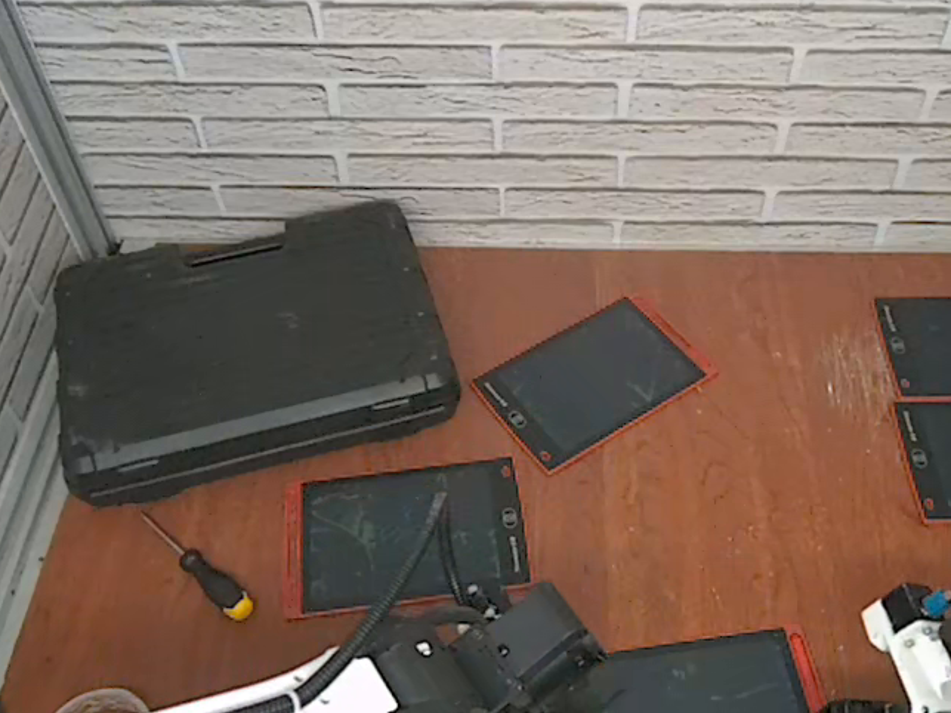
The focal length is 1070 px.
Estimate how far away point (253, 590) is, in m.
0.958
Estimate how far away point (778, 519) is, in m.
1.020
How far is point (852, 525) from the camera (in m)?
1.016
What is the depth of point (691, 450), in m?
1.070
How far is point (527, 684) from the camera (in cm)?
63.6
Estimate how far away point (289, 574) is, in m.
0.970
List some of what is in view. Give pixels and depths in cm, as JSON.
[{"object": "black plastic tool case", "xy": [306, 342], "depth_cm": 105.7}]
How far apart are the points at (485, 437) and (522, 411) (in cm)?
4.6
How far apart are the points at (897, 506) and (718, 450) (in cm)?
17.8
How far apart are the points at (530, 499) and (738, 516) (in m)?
0.200
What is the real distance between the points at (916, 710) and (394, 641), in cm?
36.2
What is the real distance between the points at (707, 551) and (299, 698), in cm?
53.7
